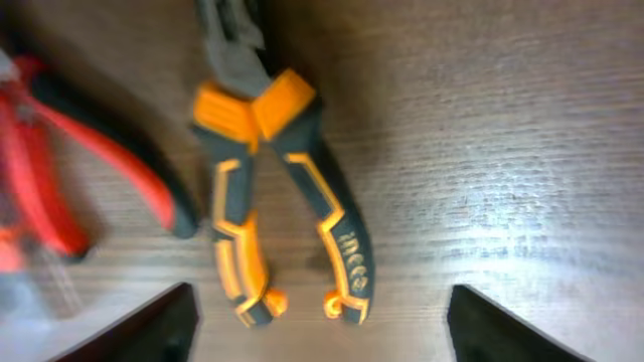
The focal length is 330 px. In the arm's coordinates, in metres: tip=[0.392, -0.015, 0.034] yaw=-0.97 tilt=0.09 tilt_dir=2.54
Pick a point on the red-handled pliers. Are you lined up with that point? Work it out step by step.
Red-handled pliers: pixel (41, 101)
Spot straight below the gripper: (325, 245)
Gap right in the picture ≈ -0.099 m
Gap up in the picture ≈ 0.048 m
Picture right, in the arm's axes = (cos(yaw), sin(yaw)) = (cos(-0.97), sin(-0.97)) = (0.565, -0.825)
Picture up, in the arm's axes = (-sin(yaw), cos(yaw)) = (0.825, 0.565)
Move = gap right × picture right + gap up × picture up = -0.099 × (0.565, -0.825) + 0.048 × (0.825, 0.565) = (-0.016, 0.109) m
Goal = tip + move = (0.392, -0.015) + (-0.016, 0.109) = (0.376, 0.094) m
Length of the move = √((-0.016)² + 0.109²) = 0.110 m
Lined up (within 0.02 m)? 0.110 ≥ 0.02, so no
